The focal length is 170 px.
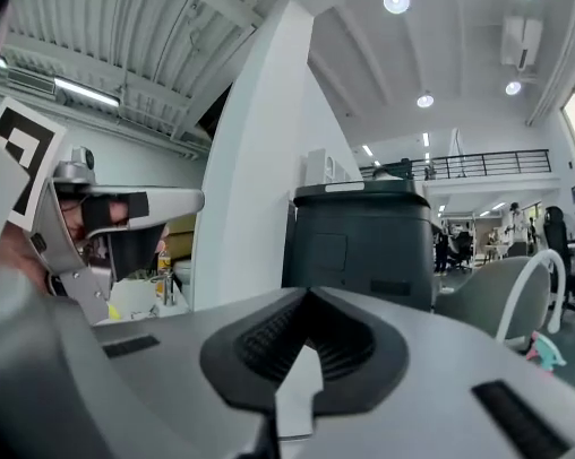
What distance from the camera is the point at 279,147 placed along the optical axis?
565mm

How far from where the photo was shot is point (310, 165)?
6.535 feet

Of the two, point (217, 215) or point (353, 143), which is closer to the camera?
point (217, 215)

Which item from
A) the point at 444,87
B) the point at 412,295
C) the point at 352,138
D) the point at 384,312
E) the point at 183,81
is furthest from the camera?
the point at 352,138

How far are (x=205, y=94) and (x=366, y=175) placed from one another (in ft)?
17.653

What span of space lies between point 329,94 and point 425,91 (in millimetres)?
2977

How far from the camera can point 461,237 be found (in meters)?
3.485

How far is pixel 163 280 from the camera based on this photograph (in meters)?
0.664

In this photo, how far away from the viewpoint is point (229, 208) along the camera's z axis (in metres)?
0.457

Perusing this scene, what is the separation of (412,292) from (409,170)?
5.644 m

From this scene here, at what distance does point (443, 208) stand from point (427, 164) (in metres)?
1.539

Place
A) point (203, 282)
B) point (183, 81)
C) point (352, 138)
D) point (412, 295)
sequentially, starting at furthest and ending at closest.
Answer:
point (352, 138) → point (183, 81) → point (203, 282) → point (412, 295)

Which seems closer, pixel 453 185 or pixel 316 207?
pixel 316 207

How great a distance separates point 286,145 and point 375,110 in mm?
6108

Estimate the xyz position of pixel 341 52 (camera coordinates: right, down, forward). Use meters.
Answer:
(1.273, -4.503, 2.838)

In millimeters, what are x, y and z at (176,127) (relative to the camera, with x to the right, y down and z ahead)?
(-2019, -1708, 2432)

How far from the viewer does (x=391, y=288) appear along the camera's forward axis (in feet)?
1.457

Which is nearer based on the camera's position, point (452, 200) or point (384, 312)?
point (384, 312)

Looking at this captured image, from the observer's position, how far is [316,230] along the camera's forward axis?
1.999 feet

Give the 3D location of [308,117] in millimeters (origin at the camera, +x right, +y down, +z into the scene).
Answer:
(280, -1646, 2157)

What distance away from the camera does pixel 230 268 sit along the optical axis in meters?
0.474

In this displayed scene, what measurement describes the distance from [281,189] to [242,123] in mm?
254

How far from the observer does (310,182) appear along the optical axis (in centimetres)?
197.7
